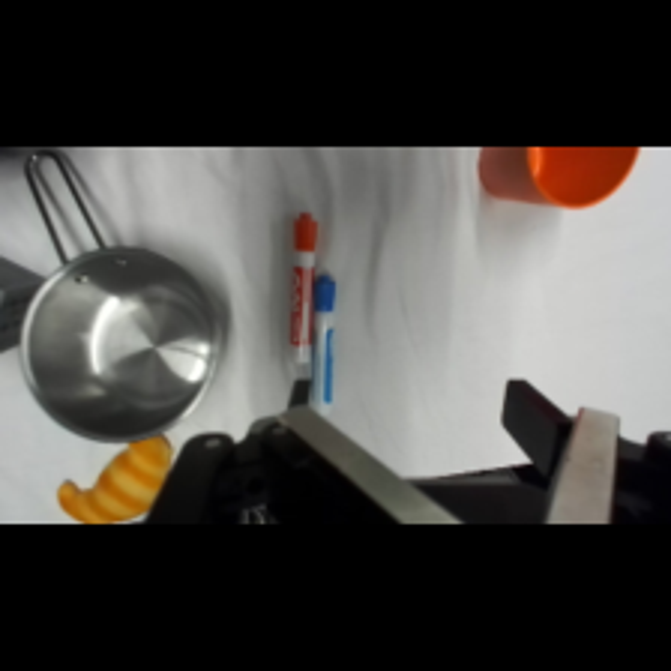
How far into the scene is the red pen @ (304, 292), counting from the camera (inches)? 11.6 inches
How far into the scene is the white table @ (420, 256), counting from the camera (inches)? 12.3 inches
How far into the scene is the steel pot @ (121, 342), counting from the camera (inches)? 11.4 inches
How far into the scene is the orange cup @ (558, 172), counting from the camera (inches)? 10.9 inches
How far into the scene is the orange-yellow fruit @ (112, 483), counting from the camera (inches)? 12.3 inches
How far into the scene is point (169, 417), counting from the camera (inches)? 11.1 inches
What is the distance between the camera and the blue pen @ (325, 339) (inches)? 12.0 inches
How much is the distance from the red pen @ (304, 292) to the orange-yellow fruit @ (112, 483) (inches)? 9.2 inches
